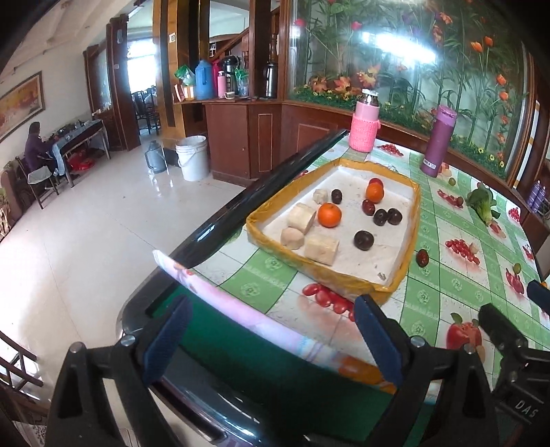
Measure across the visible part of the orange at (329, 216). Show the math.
True size ~ 3.6 cm
Endpoints: (329, 202), (329, 227)
Size in the image = 227 - 202 = 25 px
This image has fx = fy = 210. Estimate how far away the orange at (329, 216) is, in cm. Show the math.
Depth = focal length * true size / size in the image = 210 * 3.6 / 25 = 30.2 cm
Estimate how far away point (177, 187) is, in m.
1.791
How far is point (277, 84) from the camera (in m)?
1.231
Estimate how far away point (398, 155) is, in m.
0.561
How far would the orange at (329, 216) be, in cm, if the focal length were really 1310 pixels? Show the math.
Depth = focal length * true size / size in the image = 1310 * 3.6 / 25 = 188.6 cm
